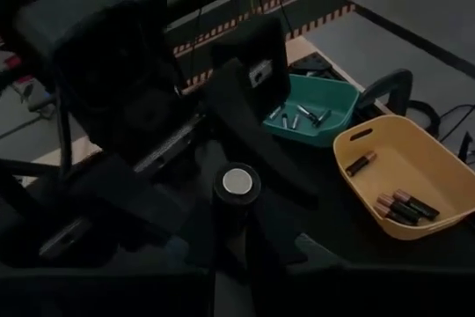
- Tell me how wide the dark battery is. Tell me briefly.
- Width-wise, the dark battery comes in at 0.5 inches.
- closer one? the dark battery / the teal bowl at <314, 110>
Use a full sentence.
- Between the dark battery and the teal bowl at <314, 110>, the one more in the foreground is the dark battery.
- How far does the camera sit from the yellow bowl at <399, 180>? Use a full sentence.
- The yellow bowl at <399, 180> appears at a camera distance of 15.0 inches.
- how far the yellow bowl at <399, 180> from the dark battery at <237, 202>
Use a full sentence.
- The real-world distance between the yellow bowl at <399, 180> and the dark battery is approximately 15.7 inches.
